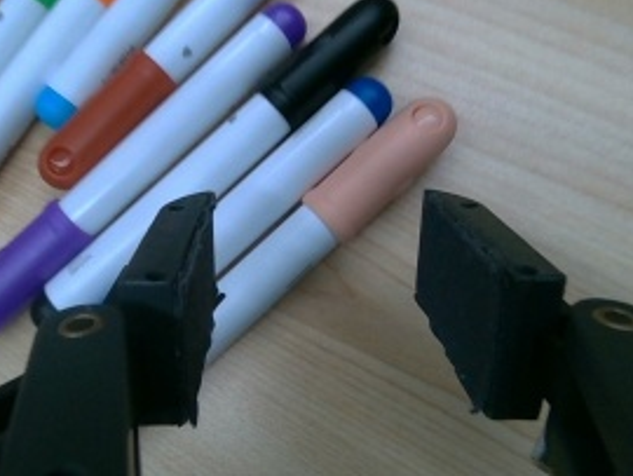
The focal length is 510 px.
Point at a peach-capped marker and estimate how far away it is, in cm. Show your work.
Location: (380, 167)
Opposite edges: (302, 204), (337, 242)
Span in the image = sqrt((337 - 302)^2 + (242 - 204)^2) = 52 px
Actual span: about 1.4 cm
Depth = focal length * actual span / span in the image = 510 * 1.4 / 52 = 13.7 cm
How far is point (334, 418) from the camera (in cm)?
13.8
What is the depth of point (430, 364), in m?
0.138
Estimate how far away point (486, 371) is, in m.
0.075
